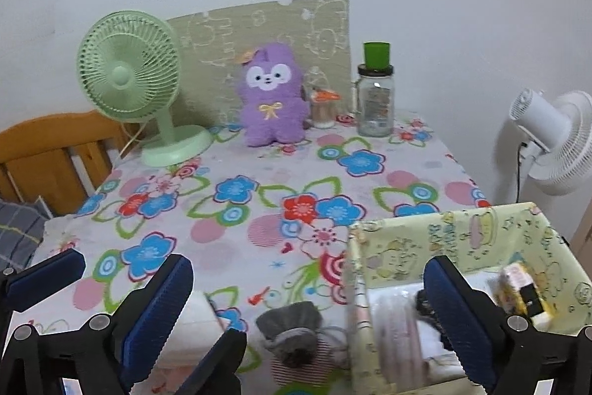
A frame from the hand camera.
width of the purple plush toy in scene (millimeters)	125
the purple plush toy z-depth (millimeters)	591
